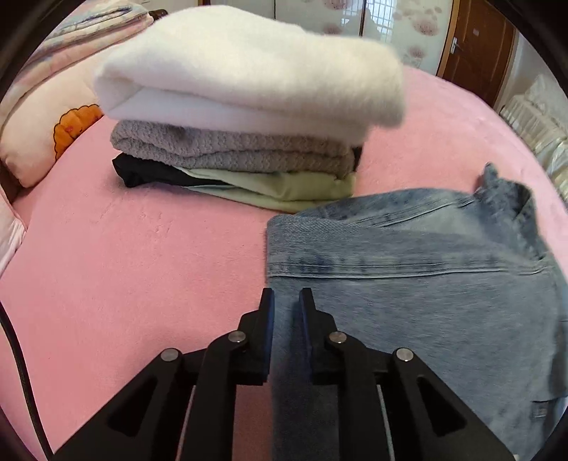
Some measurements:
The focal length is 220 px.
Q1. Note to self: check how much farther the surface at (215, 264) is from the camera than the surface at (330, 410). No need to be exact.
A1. 48 millimeters

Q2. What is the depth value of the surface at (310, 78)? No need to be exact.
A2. 85 millimeters

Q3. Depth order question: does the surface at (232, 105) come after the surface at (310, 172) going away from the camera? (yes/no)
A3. no

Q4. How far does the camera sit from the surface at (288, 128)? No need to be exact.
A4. 120 millimeters

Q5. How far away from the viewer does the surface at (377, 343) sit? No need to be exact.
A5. 114 millimeters

